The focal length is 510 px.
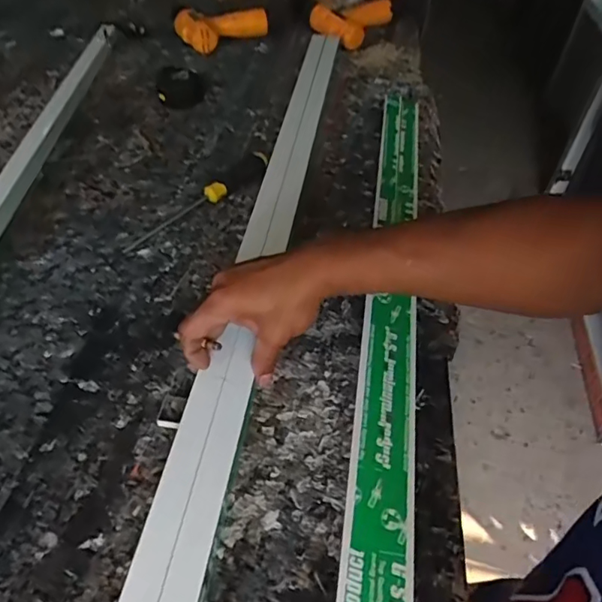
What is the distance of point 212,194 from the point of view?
647mm

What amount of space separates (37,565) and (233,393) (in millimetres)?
186

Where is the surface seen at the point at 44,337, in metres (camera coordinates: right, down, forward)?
(-0.253, 0.036, 0.506)

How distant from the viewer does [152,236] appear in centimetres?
61.5

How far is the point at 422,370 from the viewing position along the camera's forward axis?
0.505 meters

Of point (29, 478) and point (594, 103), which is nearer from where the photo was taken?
point (29, 478)

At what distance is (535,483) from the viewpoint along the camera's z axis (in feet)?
4.536

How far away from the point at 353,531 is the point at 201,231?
393mm

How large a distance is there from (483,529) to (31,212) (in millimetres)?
1241

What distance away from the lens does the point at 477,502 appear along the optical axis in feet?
4.396

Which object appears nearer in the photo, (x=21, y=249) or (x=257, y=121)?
(x=21, y=249)

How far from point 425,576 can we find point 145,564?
0.203 m

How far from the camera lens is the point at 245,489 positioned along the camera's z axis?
0.410 m

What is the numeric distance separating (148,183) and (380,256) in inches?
16.42

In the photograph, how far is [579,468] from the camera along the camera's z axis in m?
1.408

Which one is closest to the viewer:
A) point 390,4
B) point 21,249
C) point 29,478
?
point 29,478

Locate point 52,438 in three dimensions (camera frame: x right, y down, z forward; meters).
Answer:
(-0.209, 0.116, 0.432)

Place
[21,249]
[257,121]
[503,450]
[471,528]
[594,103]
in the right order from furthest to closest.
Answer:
1. [594,103]
2. [503,450]
3. [471,528]
4. [257,121]
5. [21,249]

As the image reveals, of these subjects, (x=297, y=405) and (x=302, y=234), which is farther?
(x=302, y=234)

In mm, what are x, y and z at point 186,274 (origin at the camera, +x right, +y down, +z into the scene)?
(-128, -30, 574)

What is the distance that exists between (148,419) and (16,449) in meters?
0.107

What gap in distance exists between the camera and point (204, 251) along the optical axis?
23.53 inches

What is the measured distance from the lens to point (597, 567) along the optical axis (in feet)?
1.012
